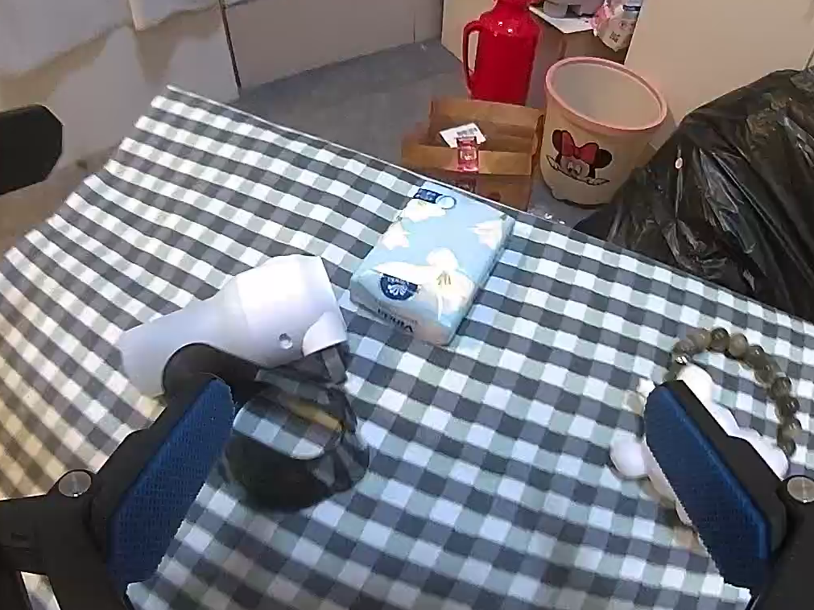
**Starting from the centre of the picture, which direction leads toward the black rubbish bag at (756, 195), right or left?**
right

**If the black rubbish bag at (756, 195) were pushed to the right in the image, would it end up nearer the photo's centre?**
no

